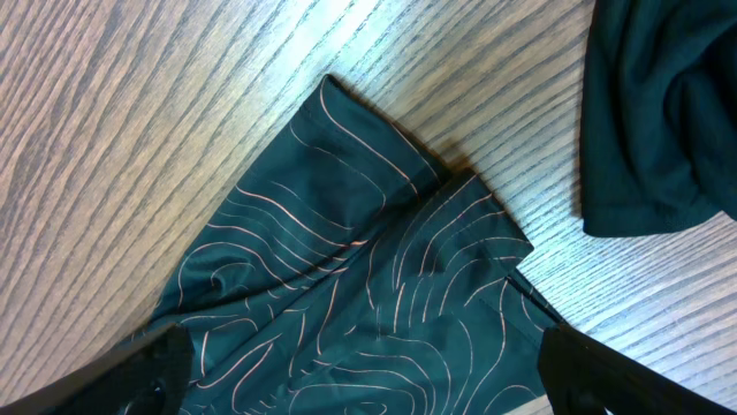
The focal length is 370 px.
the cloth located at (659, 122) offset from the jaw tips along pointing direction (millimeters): 78
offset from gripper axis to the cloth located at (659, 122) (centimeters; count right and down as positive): [11.8, -4.0]
